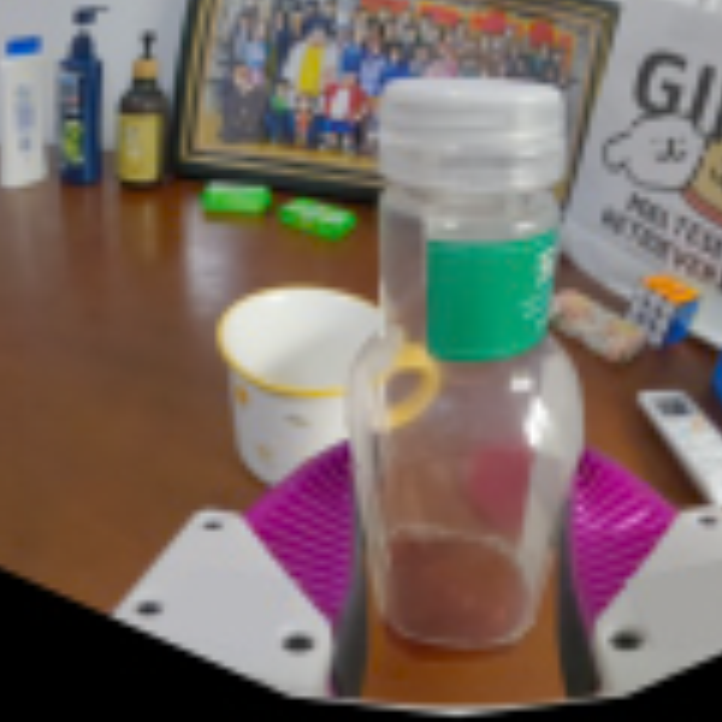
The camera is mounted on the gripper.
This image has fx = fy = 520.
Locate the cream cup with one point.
<309, 364>
